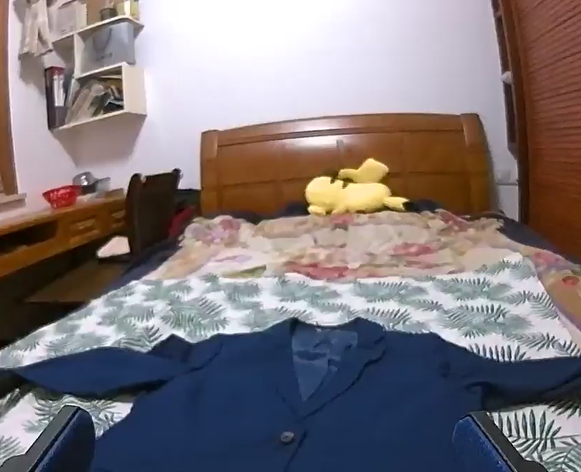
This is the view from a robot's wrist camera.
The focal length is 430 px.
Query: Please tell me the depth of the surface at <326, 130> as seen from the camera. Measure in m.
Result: 2.15
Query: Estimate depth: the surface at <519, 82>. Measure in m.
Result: 1.61
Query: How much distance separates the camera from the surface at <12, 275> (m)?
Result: 1.48
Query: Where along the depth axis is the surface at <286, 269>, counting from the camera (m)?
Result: 1.34
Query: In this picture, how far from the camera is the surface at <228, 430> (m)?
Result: 0.49
